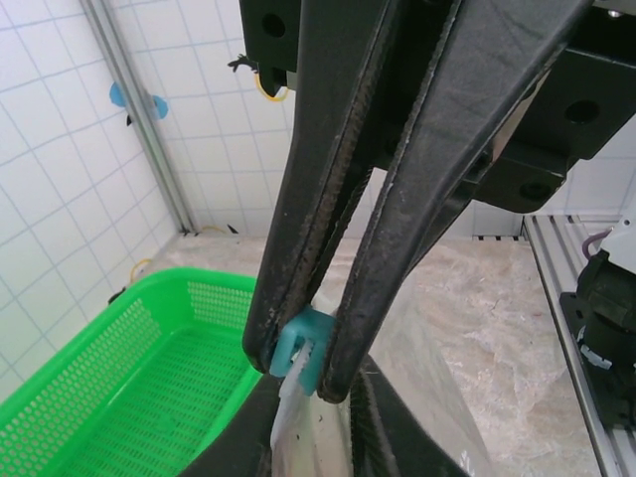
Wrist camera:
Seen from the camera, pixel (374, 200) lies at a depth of 741 millimeters.
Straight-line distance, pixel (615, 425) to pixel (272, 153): 662 millimeters.
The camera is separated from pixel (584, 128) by 96 millimeters.
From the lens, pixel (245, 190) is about 849 millimeters away.
